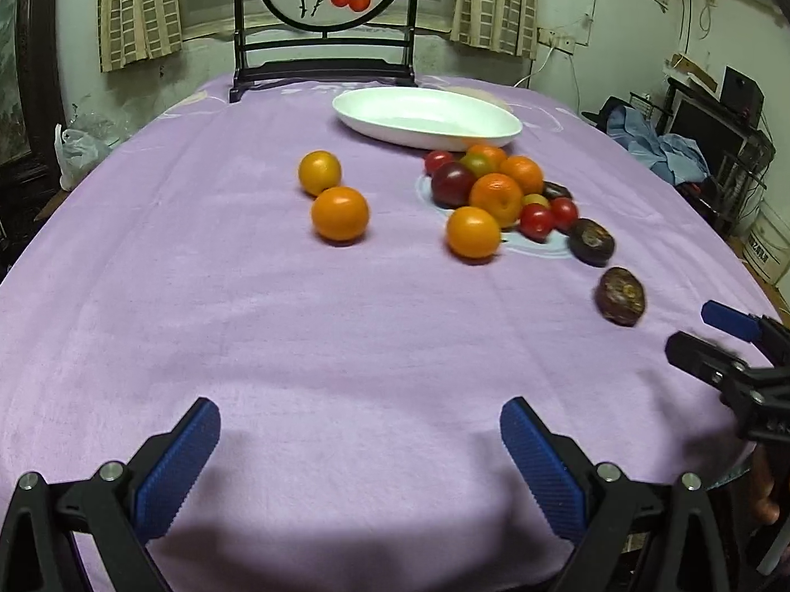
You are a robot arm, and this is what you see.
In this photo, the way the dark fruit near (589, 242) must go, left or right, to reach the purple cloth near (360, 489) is left.
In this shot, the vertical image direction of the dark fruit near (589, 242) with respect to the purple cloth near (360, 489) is up.
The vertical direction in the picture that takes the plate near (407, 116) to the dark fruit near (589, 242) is down.
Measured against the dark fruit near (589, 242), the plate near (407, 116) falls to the left in the image.
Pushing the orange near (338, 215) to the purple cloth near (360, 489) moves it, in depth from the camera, closer
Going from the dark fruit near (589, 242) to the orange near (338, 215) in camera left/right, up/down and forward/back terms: 19.7 cm left, 0.9 cm up and 1.0 cm back.
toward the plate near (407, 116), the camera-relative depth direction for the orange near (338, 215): farther
